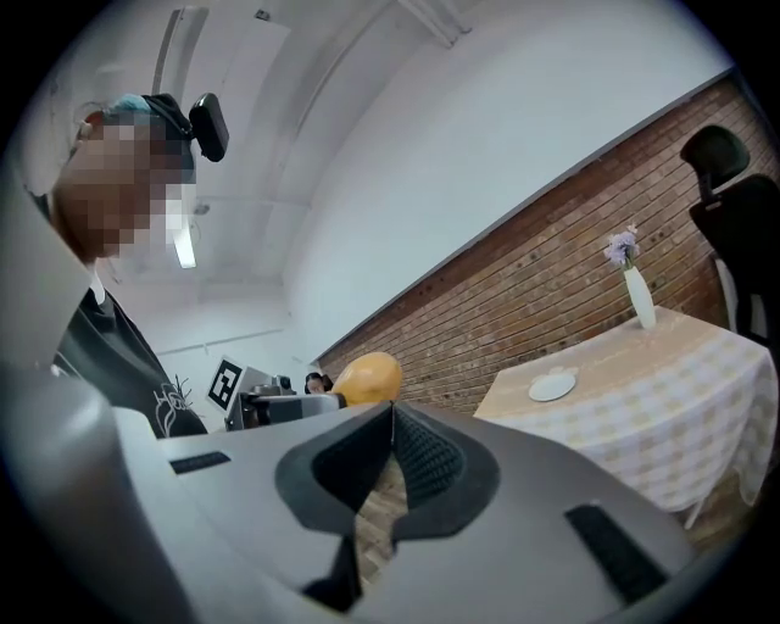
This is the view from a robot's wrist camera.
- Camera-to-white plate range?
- around 17.7 inches
